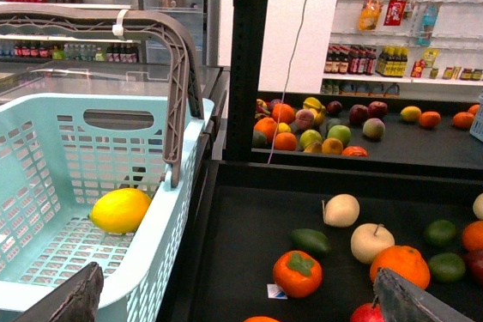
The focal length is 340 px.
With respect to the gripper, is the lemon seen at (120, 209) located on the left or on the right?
Left.
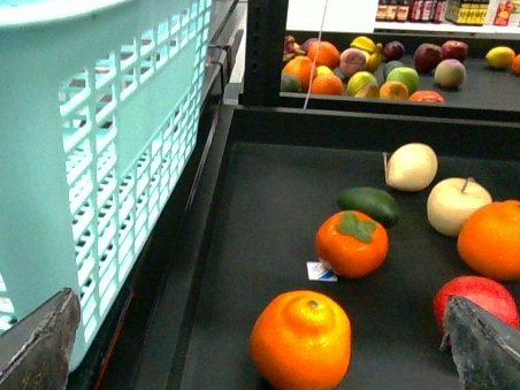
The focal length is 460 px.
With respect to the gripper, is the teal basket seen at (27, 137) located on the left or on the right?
Left.
